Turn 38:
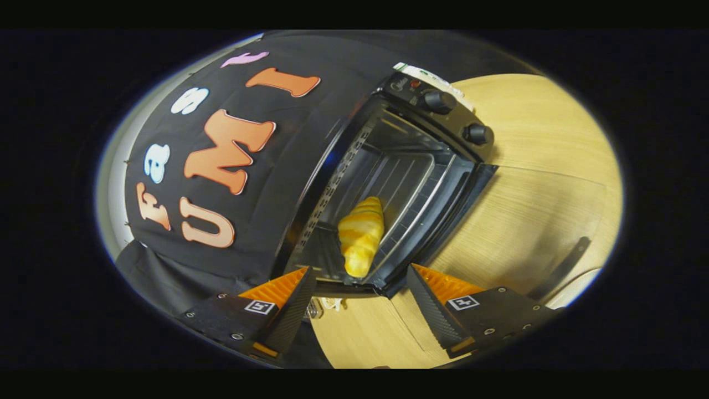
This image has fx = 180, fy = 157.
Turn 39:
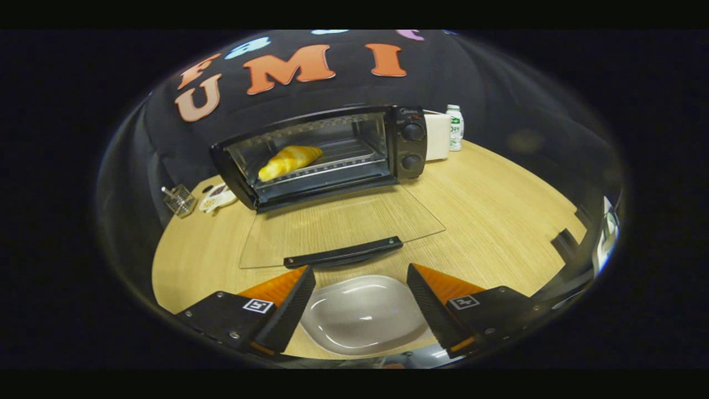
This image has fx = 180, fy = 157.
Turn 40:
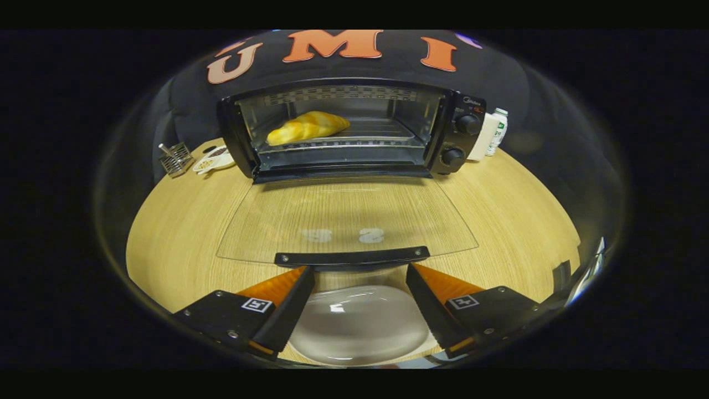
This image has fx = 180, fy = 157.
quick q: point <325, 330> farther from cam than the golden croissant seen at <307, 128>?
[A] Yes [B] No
B
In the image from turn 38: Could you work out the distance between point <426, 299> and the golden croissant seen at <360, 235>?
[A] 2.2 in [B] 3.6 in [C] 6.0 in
C
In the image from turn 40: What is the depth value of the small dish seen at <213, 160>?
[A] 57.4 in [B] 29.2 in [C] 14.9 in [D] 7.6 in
C
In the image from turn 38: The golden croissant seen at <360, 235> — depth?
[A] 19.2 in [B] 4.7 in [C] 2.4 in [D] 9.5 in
D
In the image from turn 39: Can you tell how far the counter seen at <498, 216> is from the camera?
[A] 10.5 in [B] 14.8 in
A
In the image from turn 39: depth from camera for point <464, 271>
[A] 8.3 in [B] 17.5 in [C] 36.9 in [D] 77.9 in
A
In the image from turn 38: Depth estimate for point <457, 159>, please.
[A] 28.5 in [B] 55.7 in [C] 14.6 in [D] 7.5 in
D
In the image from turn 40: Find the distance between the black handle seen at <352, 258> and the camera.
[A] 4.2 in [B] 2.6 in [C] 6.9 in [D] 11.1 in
C
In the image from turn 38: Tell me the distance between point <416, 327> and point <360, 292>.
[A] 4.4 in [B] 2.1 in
A
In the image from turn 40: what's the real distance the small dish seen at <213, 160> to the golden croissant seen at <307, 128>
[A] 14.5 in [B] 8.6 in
A
